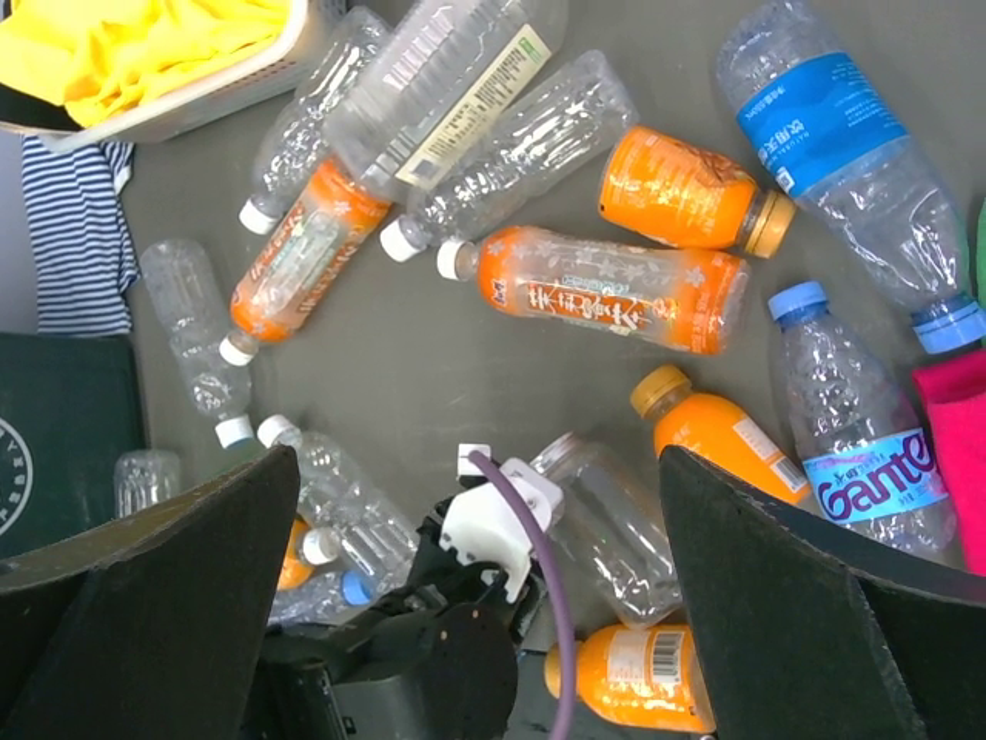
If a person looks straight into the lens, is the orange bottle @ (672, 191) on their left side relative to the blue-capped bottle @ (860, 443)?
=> no
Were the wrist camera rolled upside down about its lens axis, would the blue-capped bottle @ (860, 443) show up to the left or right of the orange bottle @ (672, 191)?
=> left
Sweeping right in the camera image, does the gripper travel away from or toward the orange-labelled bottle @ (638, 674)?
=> toward
